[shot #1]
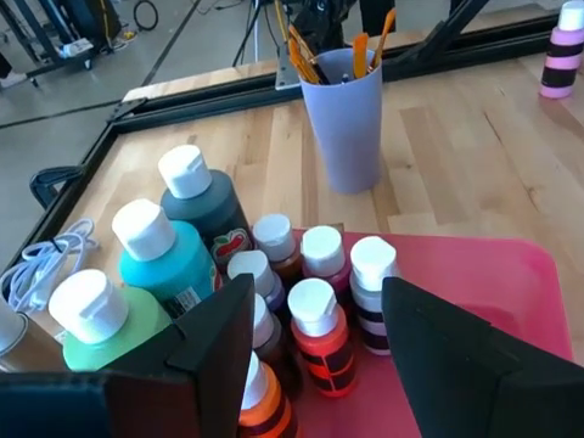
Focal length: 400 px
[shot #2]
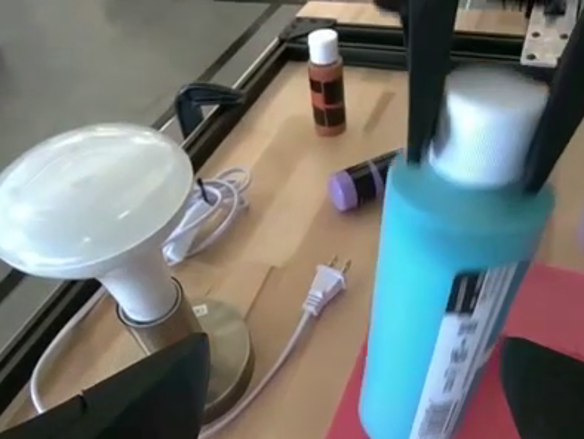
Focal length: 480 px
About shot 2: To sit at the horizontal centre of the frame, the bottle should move left.
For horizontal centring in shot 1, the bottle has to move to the right.
